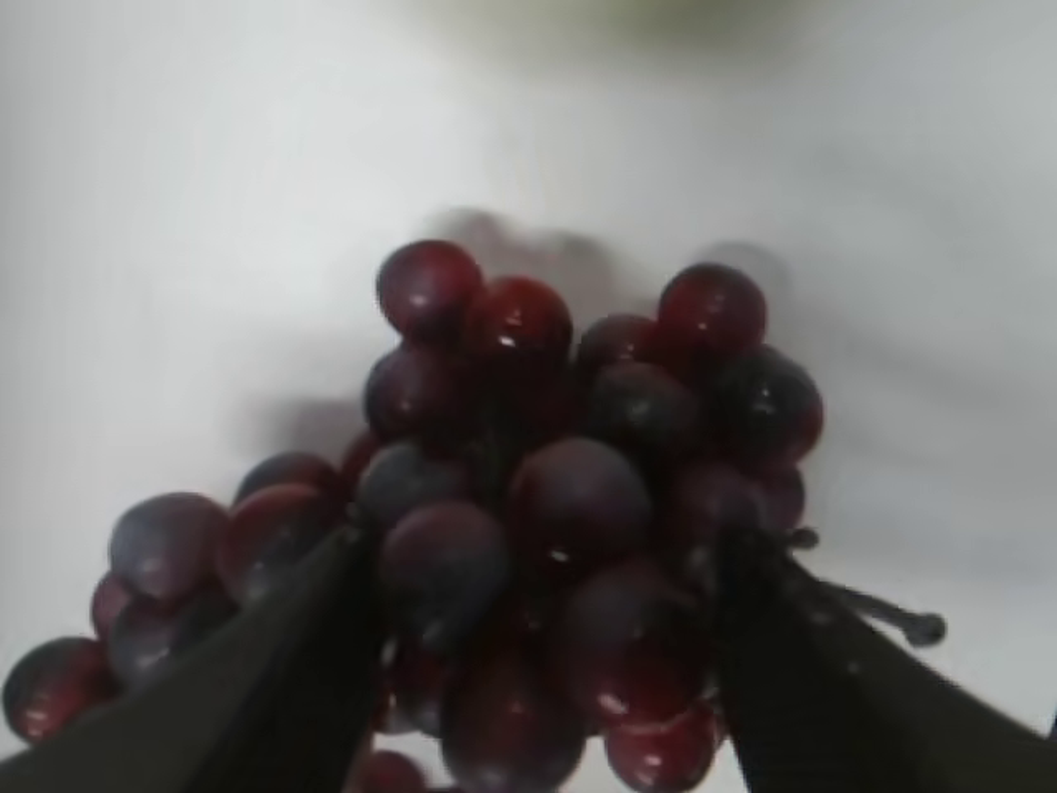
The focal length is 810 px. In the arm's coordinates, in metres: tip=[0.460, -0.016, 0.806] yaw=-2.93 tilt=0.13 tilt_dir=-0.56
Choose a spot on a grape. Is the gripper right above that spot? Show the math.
Grape: pixel (545, 465)
Where the gripper would land: (548, 592)
Error right in the picture ≈ -0.001 m
Error up in the picture ≈ 0.021 m
Picture right, in the arm's axes = (cos(yaw), sin(yaw)) = (cos(-2.93), sin(-2.93)) = (-0.978, -0.210)
Picture up, in the arm's axes = (-sin(yaw), cos(yaw)) = (0.210, -0.978)
Move = error right × picture right + error up × picture up = -0.001 × (-0.978, -0.210) + 0.021 × (0.210, -0.978) = (0.005, -0.020) m
New position = tip + move = (0.460, -0.016) + (0.005, -0.020) = (0.465, -0.036) m
Length of the move = √(0.005² + (-0.020)²) = 0.021 m
Lined up (within 0.02 m)? 0.021 ≥ 0.02, so no
